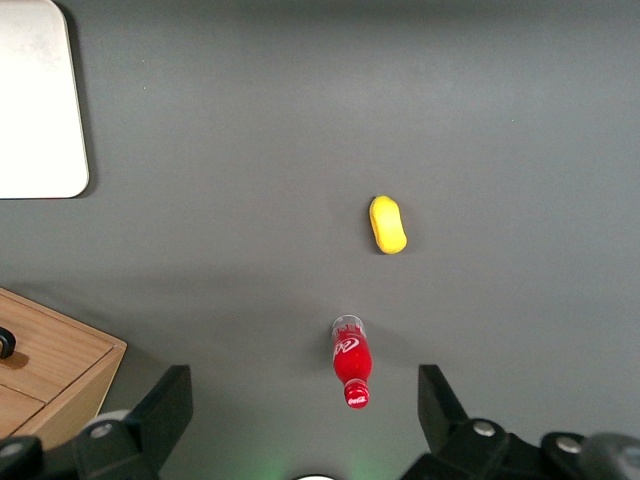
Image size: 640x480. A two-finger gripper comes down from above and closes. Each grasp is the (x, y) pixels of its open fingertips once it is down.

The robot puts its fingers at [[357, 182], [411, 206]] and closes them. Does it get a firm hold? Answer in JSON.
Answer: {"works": false, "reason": "slips"}

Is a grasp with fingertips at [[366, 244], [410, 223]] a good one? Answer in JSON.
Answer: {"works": true}

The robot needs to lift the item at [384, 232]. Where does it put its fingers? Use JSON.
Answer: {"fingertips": [[365, 229], [404, 217]]}

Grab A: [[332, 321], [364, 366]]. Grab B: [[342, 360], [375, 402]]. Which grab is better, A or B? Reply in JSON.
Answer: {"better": "B", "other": "misses"}

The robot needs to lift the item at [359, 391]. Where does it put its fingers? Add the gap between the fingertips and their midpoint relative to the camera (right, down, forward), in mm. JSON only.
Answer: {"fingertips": [[327, 372], [380, 396]], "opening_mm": 74, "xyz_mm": [37, 177, 472]}

